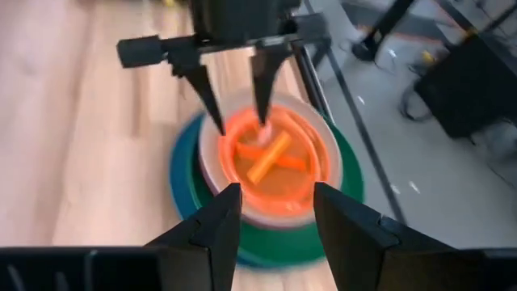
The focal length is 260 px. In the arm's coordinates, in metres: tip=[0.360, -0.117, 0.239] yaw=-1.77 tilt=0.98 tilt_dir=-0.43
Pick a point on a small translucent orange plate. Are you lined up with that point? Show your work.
Small translucent orange plate: pixel (278, 162)
Where the gripper would land if lowered straight down: (197, 272)
Gap right in the image ~ 0.087 m
Gap up in the image ~ 0.139 m
Image right, in the arm's axes = (cos(yaw), sin(yaw)) = (cos(-1.77), sin(-1.77)) = (-0.198, -0.980)
Image up, in the arm's axes = (-sin(yaw), cos(yaw)) = (0.980, -0.198)
Move = gap right * image right + gap up * image up = 0.087 * (-0.198, -0.980) + 0.139 * (0.980, -0.198) = (0.119, -0.113) m
Goal = tip + move = (0.360, -0.117) + (0.119, -0.113) = (0.479, -0.230) m
Distance to move = sqrt(0.119**2 + (-0.113)**2) = 0.164 m
Lined up (within 0.02 m)? 0.164 >= 0.02, so no
